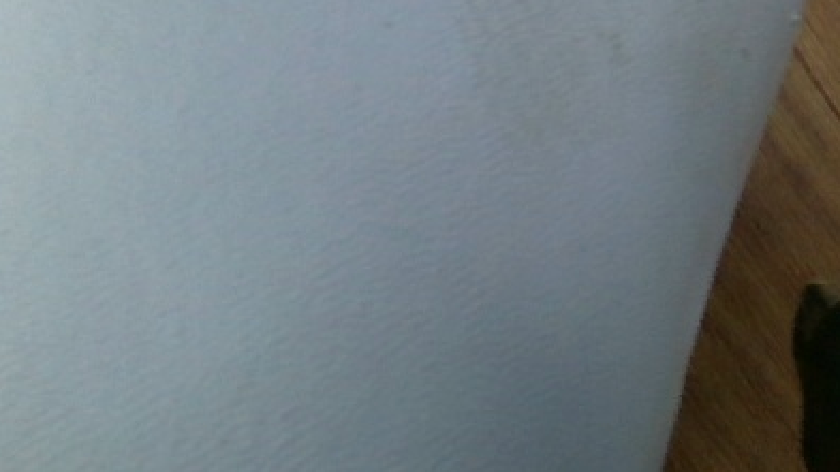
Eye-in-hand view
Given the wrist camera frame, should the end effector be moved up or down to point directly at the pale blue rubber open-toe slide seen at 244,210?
up
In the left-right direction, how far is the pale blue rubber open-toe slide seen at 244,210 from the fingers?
left 23 mm
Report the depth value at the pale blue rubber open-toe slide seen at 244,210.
approximately 62 mm
